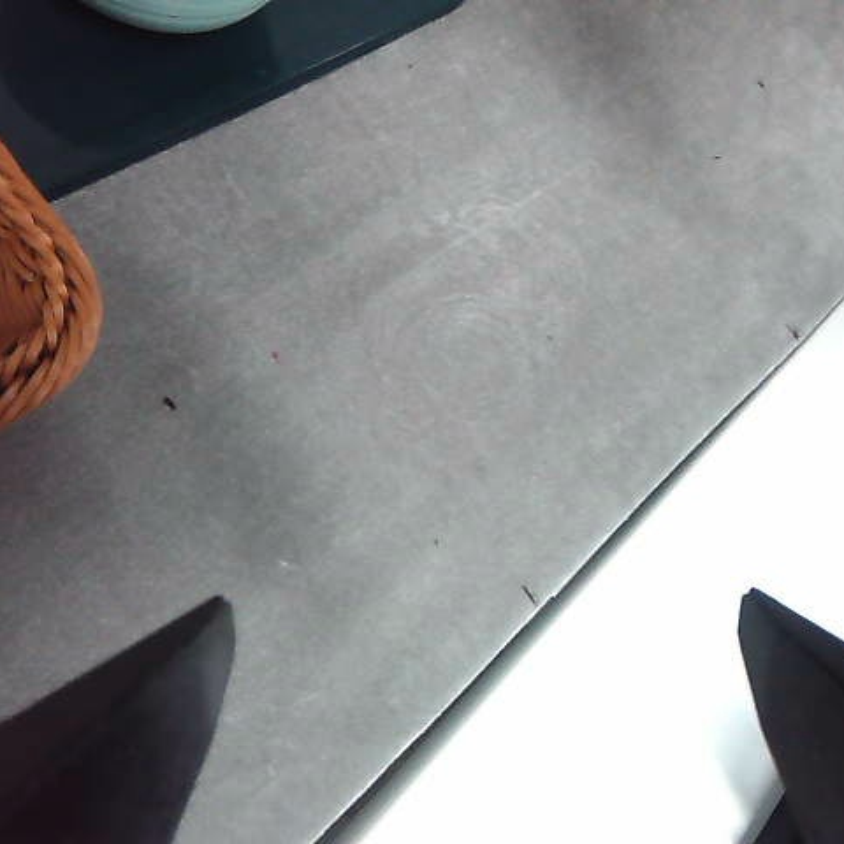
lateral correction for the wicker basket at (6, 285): left
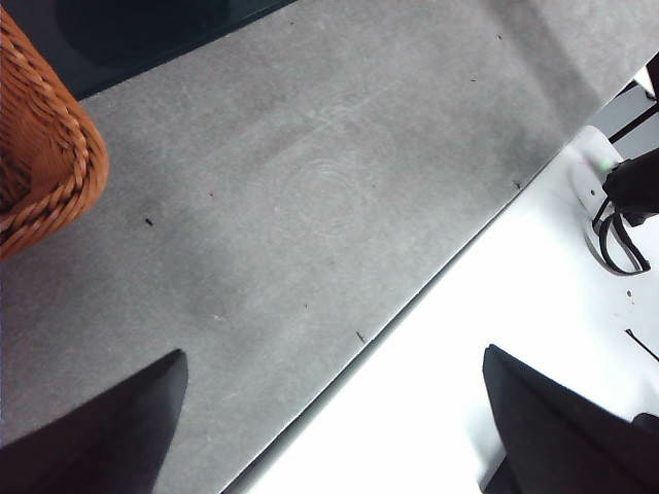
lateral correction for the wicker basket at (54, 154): left
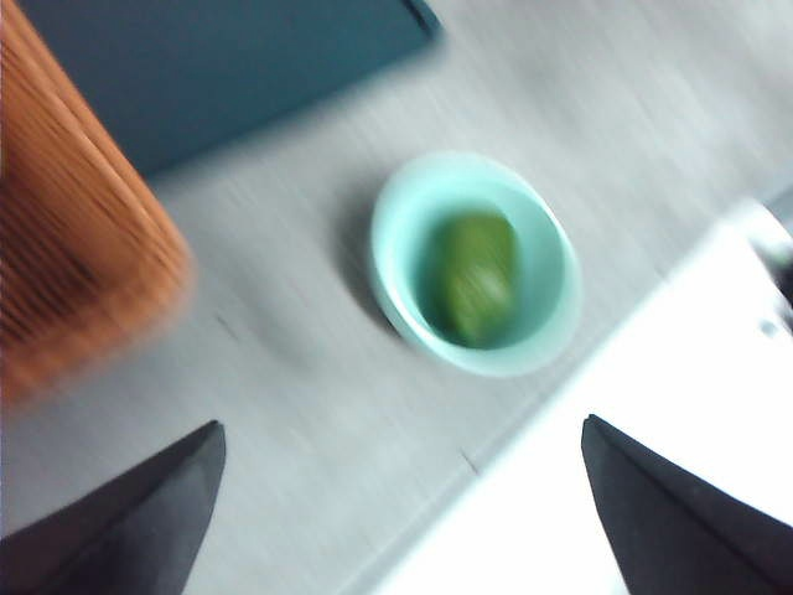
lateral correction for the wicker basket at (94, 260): left
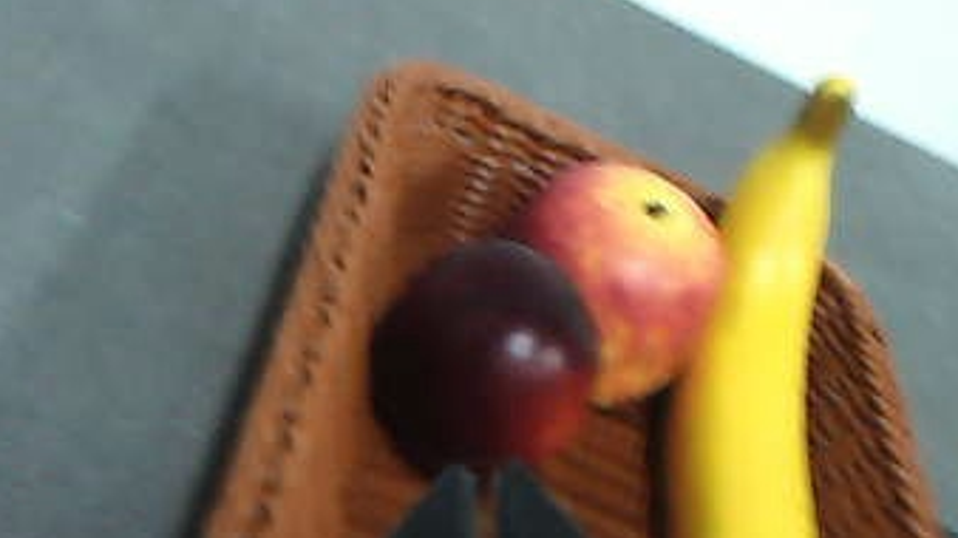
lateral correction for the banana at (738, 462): right
